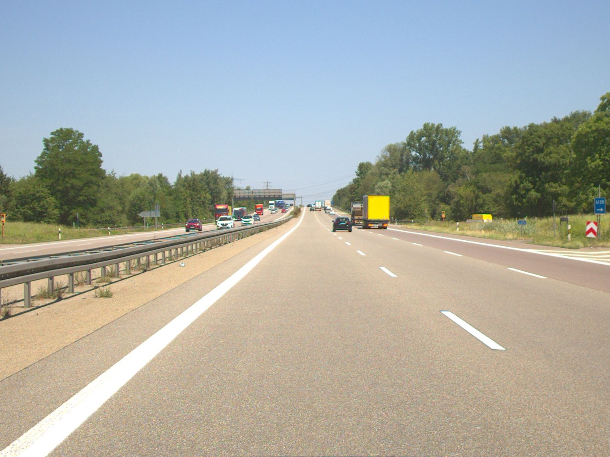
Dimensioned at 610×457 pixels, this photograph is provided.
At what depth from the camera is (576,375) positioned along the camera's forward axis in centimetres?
1280

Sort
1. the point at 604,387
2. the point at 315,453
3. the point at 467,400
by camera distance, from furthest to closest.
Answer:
the point at 604,387 > the point at 467,400 > the point at 315,453

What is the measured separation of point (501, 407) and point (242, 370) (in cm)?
331

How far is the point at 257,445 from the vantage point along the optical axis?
878 cm

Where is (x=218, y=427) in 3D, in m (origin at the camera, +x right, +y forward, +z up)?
(-0.63, 9.44, -1.43)

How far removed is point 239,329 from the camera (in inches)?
692

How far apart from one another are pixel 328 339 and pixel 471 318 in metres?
4.34

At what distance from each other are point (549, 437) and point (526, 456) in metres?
0.90

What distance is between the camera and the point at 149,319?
19.0 meters

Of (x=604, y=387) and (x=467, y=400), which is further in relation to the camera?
(x=604, y=387)

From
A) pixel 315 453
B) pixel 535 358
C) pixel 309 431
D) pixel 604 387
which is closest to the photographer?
pixel 315 453

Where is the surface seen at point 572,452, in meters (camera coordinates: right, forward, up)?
(1.72, 8.40, -1.43)

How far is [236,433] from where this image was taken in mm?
9194

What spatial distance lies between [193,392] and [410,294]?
1444 centimetres

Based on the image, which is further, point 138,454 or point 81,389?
point 81,389

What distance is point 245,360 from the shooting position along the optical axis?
45.8 feet

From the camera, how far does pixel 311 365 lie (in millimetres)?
13410

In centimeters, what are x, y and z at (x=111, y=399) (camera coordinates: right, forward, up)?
(-166, 1123, -145)

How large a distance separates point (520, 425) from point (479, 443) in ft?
2.82

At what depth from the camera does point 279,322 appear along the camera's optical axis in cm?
1865

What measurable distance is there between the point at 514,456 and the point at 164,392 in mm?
4000

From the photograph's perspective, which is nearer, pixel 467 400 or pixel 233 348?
pixel 467 400

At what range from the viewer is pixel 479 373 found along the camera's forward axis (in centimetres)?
1280
